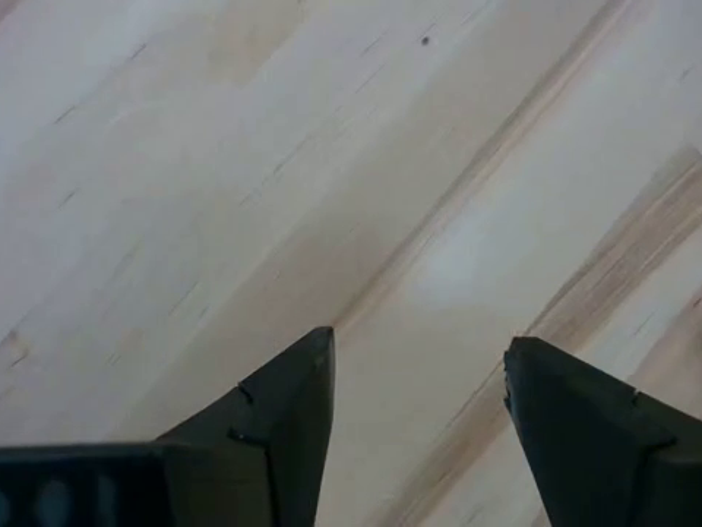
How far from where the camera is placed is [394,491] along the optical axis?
0.168m

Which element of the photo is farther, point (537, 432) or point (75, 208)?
point (75, 208)

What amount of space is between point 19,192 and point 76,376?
63mm

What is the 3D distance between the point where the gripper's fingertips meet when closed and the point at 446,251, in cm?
6.7

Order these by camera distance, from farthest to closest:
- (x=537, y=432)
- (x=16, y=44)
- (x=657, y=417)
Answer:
(x=16, y=44) > (x=537, y=432) > (x=657, y=417)

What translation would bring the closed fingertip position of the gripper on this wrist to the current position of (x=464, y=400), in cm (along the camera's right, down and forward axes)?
(2.4, 3.0, 6.1)

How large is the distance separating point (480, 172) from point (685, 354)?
10.8 cm

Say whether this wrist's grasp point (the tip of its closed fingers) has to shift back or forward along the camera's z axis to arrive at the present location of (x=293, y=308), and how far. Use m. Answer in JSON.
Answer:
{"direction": "forward", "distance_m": 0.057}

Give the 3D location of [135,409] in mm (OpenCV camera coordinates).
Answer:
(-72, 49, 162)

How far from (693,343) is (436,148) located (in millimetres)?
126

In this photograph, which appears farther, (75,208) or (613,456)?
(75,208)

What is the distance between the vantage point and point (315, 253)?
0.165 meters

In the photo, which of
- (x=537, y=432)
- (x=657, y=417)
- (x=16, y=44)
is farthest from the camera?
(x=16, y=44)

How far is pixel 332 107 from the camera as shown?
0.165 meters

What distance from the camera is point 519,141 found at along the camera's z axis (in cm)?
16.9

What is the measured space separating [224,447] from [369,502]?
0.430ft

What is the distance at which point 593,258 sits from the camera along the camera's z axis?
0.563 feet

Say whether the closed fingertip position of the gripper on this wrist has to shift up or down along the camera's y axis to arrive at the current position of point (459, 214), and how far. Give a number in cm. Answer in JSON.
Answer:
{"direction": "up", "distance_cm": 3.8}

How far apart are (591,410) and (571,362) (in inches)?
0.70

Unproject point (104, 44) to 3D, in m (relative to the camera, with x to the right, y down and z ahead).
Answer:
(-0.080, -0.072, 0.160)

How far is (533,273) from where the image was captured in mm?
170

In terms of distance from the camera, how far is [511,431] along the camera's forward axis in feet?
0.559

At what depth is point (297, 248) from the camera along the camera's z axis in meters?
0.165

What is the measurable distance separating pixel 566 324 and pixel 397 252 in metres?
0.070

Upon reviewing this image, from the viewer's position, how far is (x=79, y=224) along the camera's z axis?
0.160 meters

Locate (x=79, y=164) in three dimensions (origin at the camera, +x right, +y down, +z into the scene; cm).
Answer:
(-8.8, -3.2, 16.0)

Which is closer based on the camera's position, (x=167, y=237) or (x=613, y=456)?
(x=613, y=456)
